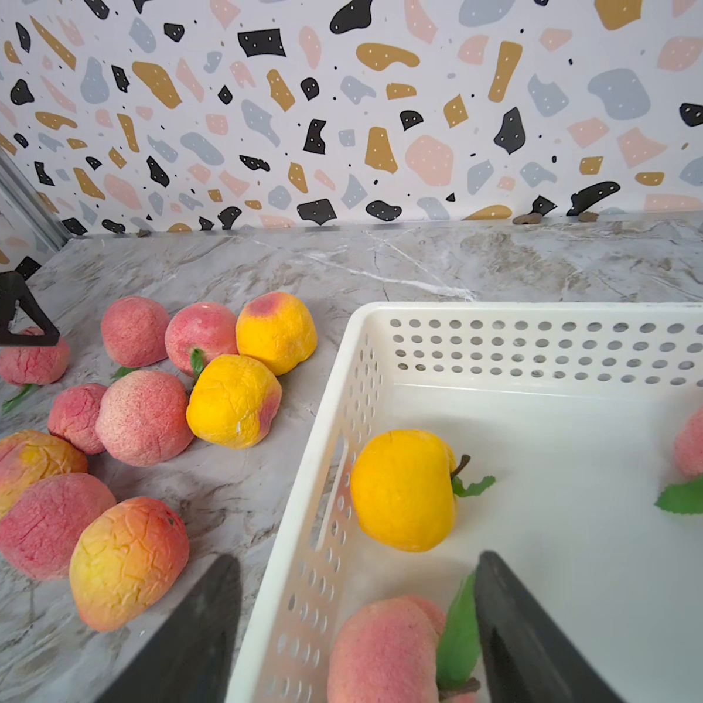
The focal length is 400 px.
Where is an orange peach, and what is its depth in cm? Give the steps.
Position in the image: (133, 548)
Endpoints: (92, 523), (157, 600)
Size in pixels = sqrt((157 - 92)**2 + (600 - 523)**2) = 101 px
Actual size ~ 6.0 cm
Depth = focal length * actual size / size in pixels = 400 * 6.0 / 101 = 23.8 cm
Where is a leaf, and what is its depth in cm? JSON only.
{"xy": [700, 496], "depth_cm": 22.0}
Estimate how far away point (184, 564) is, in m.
0.26
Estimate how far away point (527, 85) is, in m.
0.40
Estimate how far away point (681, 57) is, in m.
0.35
